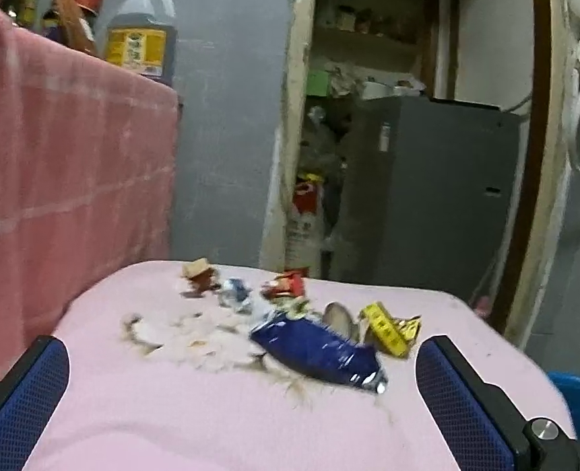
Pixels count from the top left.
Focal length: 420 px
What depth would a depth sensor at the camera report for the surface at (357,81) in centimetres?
Approximately 199 cm.

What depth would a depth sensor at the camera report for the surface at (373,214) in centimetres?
Approximately 138 cm.

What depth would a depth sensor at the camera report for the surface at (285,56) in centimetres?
Approximately 80 cm.

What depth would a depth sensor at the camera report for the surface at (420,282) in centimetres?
Approximately 134 cm.

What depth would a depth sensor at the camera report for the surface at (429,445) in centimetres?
Approximately 24 cm.

